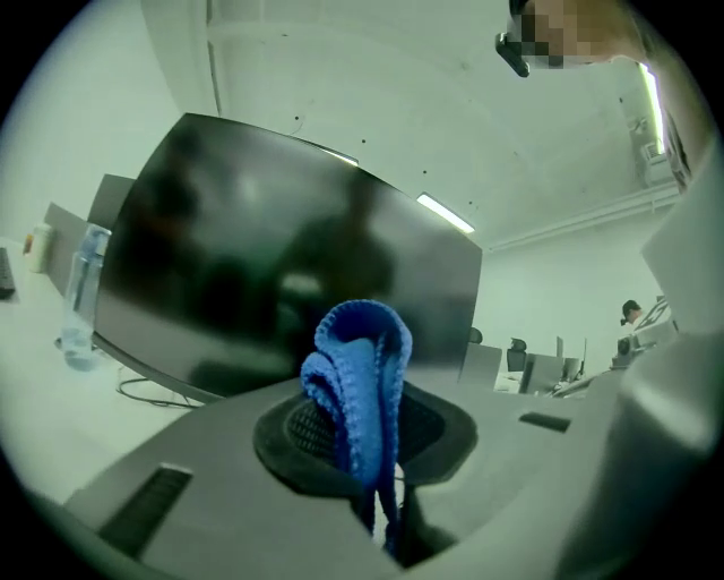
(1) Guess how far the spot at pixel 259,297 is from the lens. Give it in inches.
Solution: 7.1 inches
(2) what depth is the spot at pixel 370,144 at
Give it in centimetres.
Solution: 212.1 centimetres
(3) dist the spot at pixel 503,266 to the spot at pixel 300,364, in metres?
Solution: 3.747 metres
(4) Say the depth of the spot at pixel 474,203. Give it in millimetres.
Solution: 2580 millimetres
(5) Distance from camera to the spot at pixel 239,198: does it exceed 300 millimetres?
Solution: no
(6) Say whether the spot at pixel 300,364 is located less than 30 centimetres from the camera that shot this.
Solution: yes
